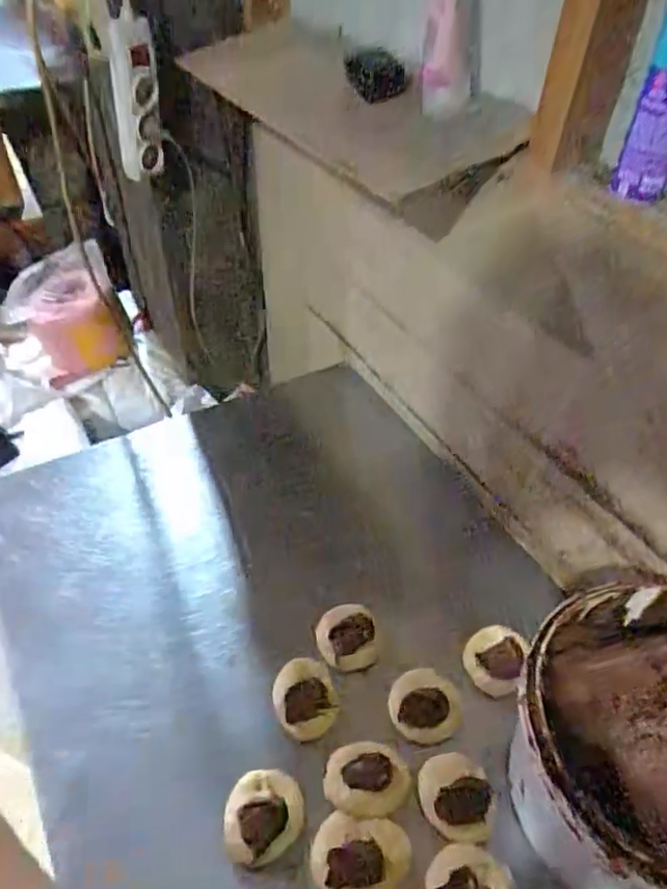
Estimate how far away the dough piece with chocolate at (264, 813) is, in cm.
54.9
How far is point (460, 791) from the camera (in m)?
0.556
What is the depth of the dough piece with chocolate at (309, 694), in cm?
62.2
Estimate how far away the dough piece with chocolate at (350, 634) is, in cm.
67.0
